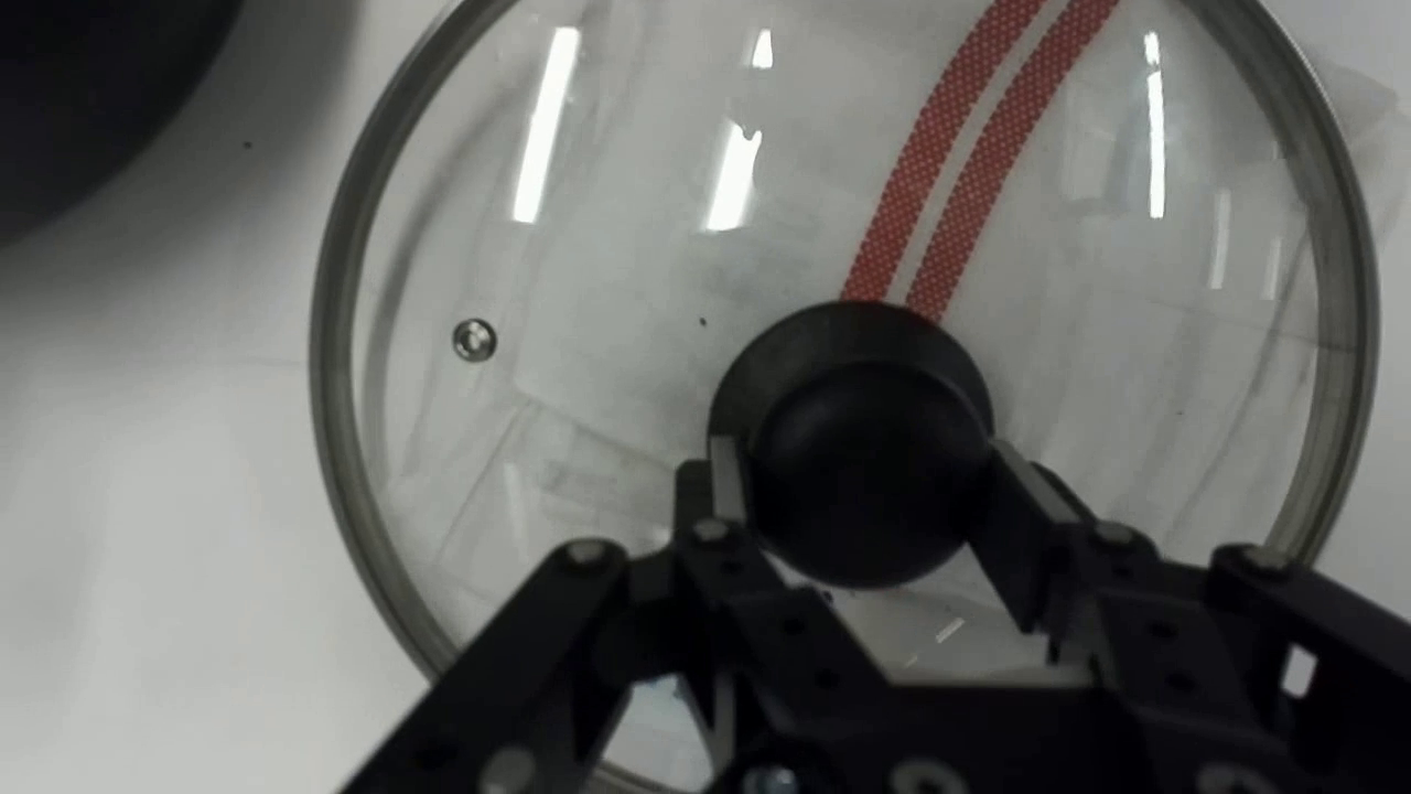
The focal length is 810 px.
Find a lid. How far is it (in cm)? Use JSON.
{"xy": [654, 172], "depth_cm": 20.6}
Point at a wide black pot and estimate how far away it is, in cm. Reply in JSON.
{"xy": [105, 58], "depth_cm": 16.6}
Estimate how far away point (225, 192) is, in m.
0.222
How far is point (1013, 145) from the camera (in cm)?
20.1
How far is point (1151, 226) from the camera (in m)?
0.207
